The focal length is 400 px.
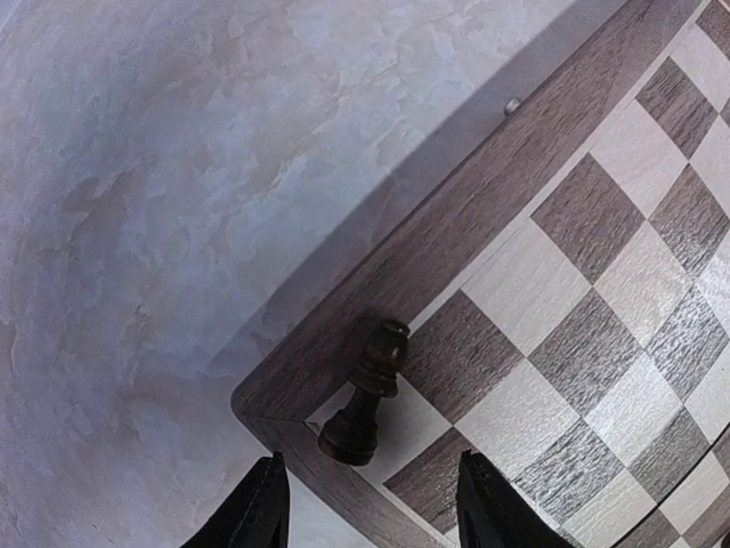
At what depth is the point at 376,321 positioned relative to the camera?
0.120m

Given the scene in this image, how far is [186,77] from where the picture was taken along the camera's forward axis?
0.500ft

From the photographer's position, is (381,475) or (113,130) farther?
(113,130)

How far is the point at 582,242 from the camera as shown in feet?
0.368

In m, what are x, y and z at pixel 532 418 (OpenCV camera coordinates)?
(0.052, 0.045, 0.114)

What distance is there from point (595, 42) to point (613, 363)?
0.361 feet

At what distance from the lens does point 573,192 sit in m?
0.112

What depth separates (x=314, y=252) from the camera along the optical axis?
0.481 feet

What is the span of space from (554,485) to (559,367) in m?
0.043

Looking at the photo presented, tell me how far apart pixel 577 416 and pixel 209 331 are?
0.139 metres

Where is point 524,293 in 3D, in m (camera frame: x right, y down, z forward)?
(0.047, 0.006, 0.115)

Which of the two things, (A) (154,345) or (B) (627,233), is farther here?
(A) (154,345)

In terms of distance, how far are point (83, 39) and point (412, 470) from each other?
265 mm

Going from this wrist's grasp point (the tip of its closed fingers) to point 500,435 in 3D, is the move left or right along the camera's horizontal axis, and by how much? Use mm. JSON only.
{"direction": "right", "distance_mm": 41}

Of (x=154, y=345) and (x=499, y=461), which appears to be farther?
(x=154, y=345)

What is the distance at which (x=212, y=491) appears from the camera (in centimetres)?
15.4

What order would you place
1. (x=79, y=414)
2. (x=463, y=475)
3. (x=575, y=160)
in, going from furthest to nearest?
1. (x=79, y=414)
2. (x=575, y=160)
3. (x=463, y=475)

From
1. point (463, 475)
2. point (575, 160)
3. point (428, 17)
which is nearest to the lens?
point (463, 475)

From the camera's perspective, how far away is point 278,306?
0.487ft

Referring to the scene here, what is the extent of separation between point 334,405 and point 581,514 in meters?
0.097

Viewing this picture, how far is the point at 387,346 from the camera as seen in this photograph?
0.109 meters

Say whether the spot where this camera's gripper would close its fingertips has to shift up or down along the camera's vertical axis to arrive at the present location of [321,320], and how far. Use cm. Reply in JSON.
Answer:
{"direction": "up", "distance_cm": 3.7}

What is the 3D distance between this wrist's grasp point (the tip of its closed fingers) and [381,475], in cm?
3.0

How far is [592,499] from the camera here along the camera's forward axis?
111 millimetres

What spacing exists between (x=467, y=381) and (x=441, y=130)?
8.9cm

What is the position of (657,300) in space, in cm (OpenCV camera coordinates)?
(9.6, 0.9, 10.9)

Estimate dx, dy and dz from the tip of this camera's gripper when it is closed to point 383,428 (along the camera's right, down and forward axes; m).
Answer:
(0.004, -0.003, 0.025)
